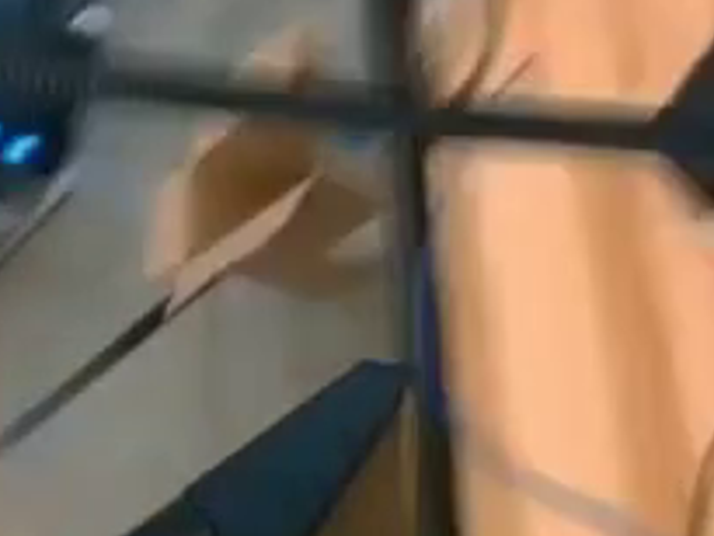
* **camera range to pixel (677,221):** 0.442 m
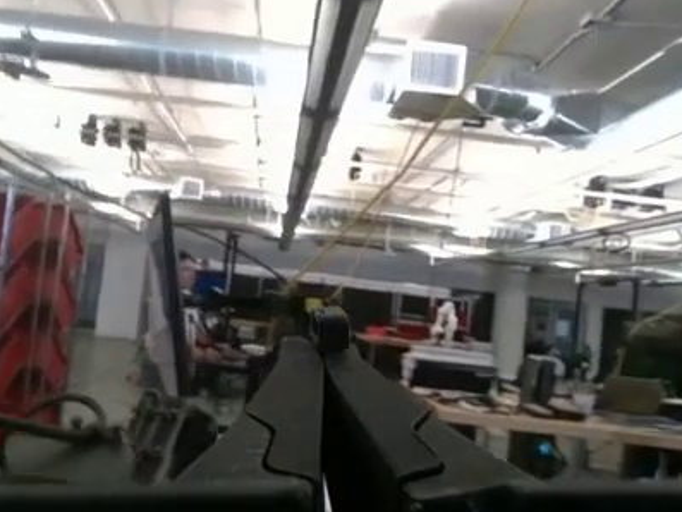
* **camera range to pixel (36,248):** 2.606 m
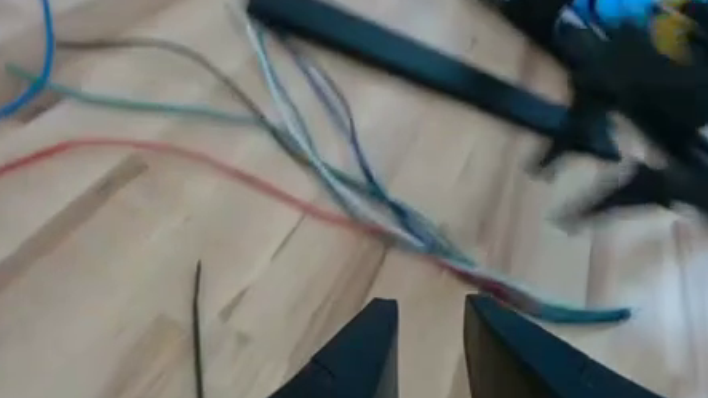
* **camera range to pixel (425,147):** 0.400 m
